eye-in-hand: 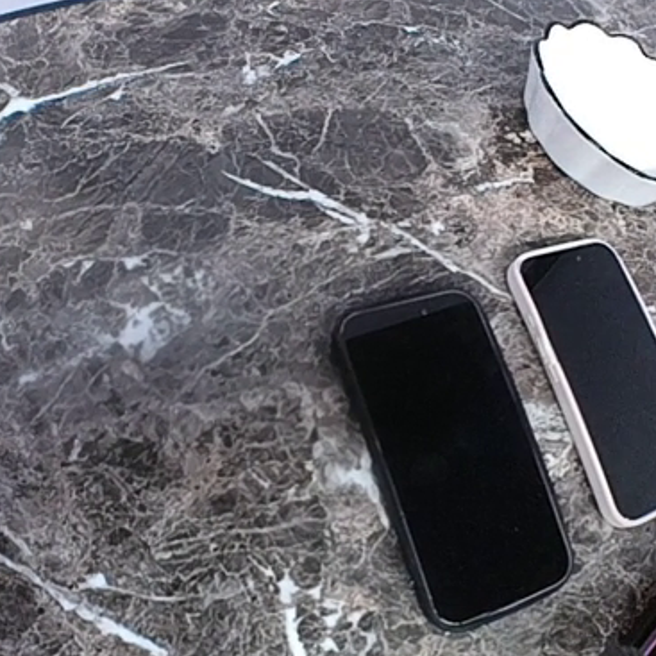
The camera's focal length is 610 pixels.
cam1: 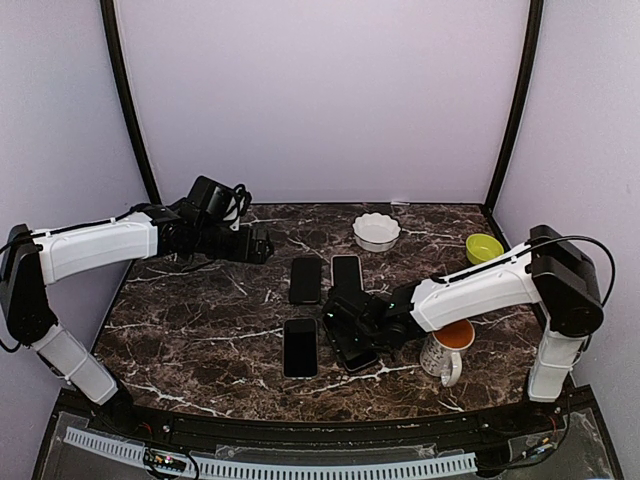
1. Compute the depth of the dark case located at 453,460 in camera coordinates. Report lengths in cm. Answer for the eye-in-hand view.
26.2
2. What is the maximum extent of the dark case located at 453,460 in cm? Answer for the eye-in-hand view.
14.7
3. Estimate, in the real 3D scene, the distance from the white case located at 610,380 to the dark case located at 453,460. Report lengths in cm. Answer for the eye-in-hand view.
10.1
